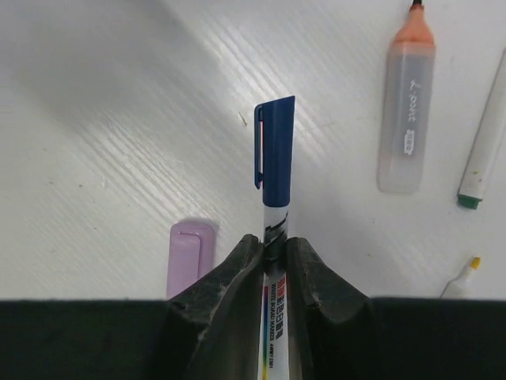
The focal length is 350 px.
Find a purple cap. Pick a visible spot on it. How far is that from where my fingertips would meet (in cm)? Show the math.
Where the fingertips would meet: pixel (275, 244), depth ≈ 14.9 cm
Purple cap: pixel (191, 239), depth ≈ 19.0 cm
Forward = object depth − fingertip depth = 19.0 − 14.9 = 4.1 cm
Right of the fingertips ≈ -4.6 cm
Down from the fingertips ≈ 0.2 cm
Straight-line distance = √(forward² + right² + down²) = √(4.1² + (-4.6)² + 0.2²) = 6.2 cm
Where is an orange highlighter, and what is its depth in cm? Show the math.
Location: (411, 52)
Edges: (385, 92), (430, 96)
Size in pixels = √((430 − 385)² + (96 − 92)²) = 45 px
Physical size ≈ 2.3 cm
Distance = focal length × physical size / size in pixels = 350 × 2.3 / 45 = 17.9 cm
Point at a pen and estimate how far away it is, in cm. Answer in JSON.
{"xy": [274, 115], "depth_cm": 12.4}
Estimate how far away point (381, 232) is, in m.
0.205
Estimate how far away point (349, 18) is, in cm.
18.8
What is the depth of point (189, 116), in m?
0.195
